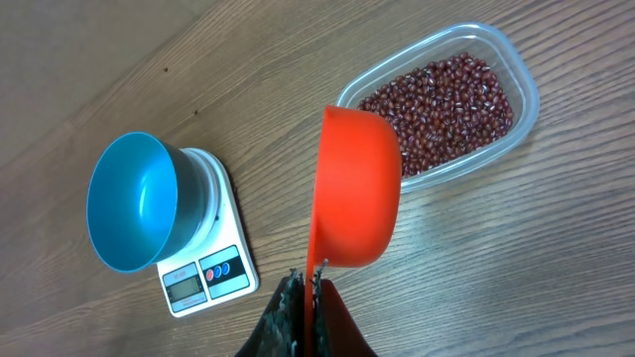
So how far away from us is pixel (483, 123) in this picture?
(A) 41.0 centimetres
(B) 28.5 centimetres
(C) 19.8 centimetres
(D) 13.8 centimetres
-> B
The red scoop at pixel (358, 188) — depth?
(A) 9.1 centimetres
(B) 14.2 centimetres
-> A
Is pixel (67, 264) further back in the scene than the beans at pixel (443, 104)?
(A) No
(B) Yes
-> B
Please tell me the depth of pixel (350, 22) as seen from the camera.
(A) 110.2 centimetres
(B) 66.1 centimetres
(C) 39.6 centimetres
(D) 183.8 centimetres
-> C
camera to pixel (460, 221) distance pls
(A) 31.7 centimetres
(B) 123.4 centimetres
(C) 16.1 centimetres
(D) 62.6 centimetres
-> A
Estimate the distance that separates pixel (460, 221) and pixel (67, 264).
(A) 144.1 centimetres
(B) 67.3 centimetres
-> B
